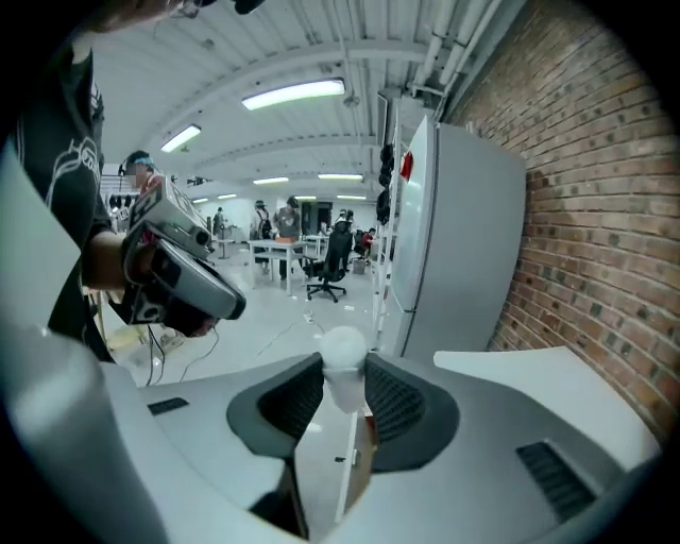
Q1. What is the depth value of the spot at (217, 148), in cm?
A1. Approximately 253.8 cm.

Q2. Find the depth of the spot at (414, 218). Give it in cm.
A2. The camera is 68.4 cm from the spot at (414, 218).

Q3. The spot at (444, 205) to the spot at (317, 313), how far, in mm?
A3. About 1783 mm.

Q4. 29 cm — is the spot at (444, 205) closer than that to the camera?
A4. no

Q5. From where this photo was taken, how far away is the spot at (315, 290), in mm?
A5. Close to 2421 mm.

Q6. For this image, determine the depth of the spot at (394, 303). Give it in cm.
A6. Roughly 92.6 cm from the viewpoint.

